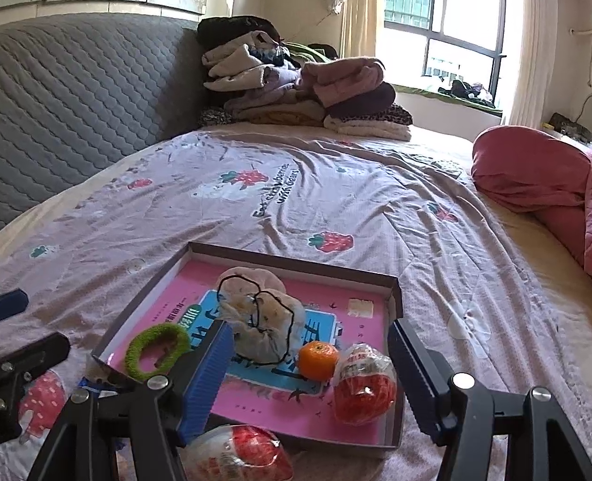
Is the green scrunchie near <156, 349> farther from the camera than the surface at <520, 45>?
A. Yes
B. No
Answer:
B.
how far between the shallow pink-lined box near <393, 296> and the green scrunchie near <156, 349>
A. 28.9 cm
B. 14.8 cm
Answer:
A.
How far is the surface at <426, 85> from me, looking through this camera?
A. 243.9 cm
B. 425.4 cm
Answer:
A.
Depth estimate for the shallow pink-lined box near <393, 296>, please.
A. 6.8 cm
B. 34.5 cm
C. 20.0 cm
D. 11.6 cm
Answer:
B.
